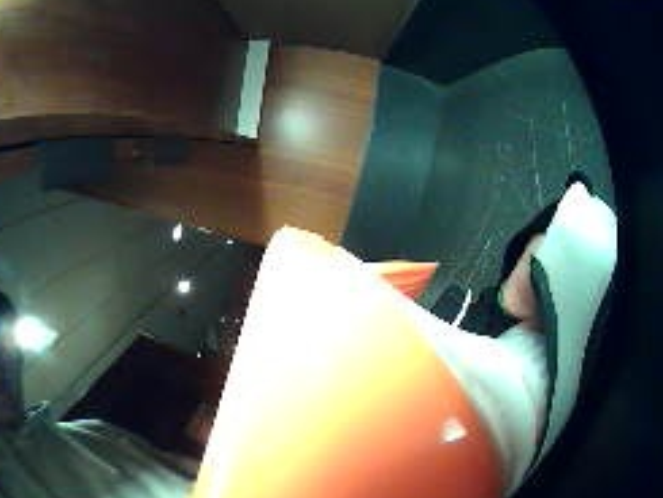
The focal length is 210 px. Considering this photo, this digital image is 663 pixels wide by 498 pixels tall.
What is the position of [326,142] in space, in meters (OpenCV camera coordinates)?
(-0.001, -0.293, 0.548)

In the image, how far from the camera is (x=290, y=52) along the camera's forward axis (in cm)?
41.7

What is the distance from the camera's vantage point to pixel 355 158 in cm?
57.2

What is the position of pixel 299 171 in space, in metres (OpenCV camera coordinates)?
(-0.084, -0.222, 0.579)

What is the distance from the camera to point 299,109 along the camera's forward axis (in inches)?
19.61

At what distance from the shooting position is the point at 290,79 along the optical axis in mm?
456

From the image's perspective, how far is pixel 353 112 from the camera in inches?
20.26

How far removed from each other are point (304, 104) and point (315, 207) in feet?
0.974

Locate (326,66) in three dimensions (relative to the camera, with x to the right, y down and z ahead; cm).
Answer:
(2.5, -47.8, 44.8)

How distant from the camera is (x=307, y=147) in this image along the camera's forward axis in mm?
549

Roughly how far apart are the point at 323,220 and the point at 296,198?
4.21 inches

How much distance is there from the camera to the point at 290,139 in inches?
21.02

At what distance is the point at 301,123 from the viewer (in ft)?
1.696

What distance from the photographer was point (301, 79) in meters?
0.460
